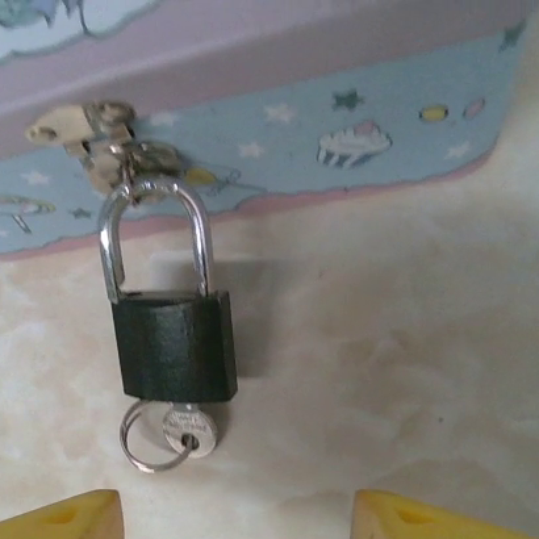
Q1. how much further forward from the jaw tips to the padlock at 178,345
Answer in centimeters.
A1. 3.7 centimeters

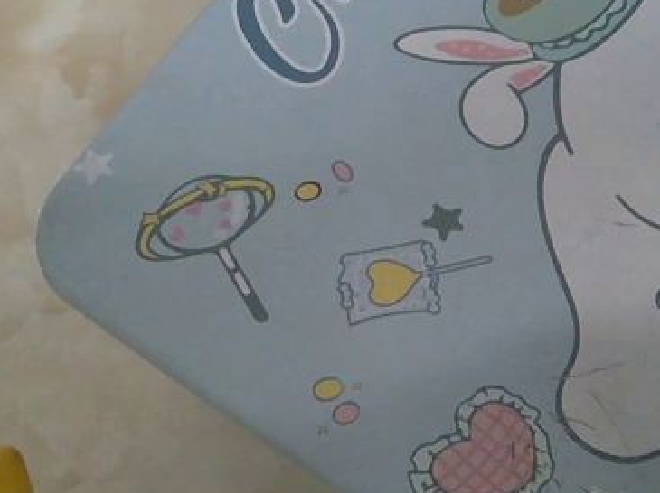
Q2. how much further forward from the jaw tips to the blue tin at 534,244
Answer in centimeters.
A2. 2.4 centimeters

